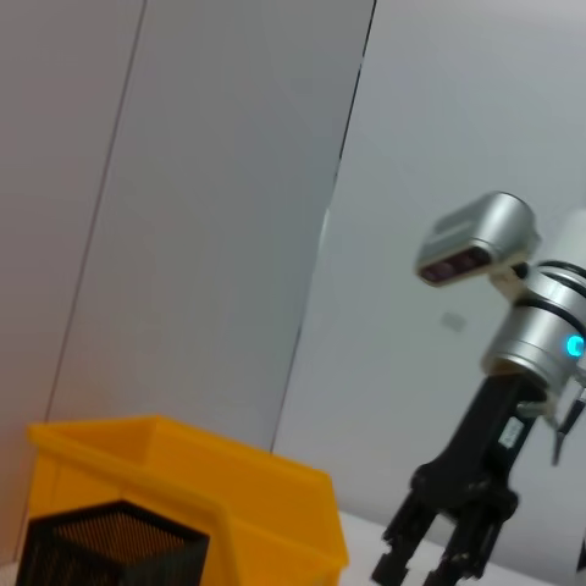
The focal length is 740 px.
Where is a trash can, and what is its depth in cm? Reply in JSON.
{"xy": [183, 490], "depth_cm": 49.1}
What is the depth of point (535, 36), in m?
0.92
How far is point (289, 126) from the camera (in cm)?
83.8
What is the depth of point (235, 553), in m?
0.47
